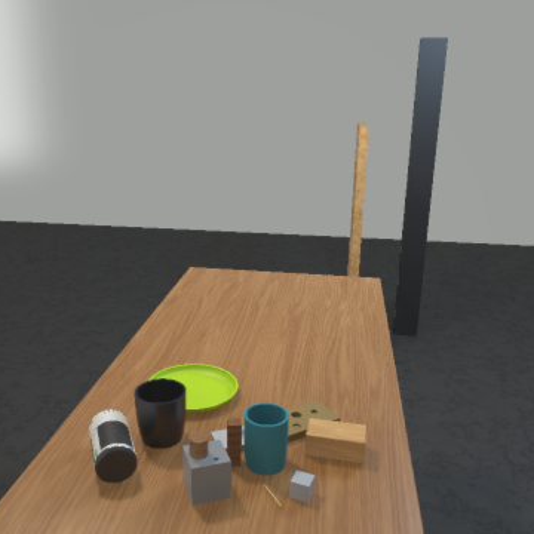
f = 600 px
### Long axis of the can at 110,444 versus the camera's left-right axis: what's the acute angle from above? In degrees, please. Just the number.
70

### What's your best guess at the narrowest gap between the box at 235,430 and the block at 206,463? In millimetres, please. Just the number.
23

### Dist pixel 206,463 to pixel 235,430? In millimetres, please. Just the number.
92

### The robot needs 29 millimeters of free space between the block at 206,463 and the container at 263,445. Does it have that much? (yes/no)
yes

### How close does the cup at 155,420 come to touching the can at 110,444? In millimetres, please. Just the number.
16

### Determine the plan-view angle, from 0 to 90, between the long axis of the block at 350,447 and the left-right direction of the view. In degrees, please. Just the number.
10

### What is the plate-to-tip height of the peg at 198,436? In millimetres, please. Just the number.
29

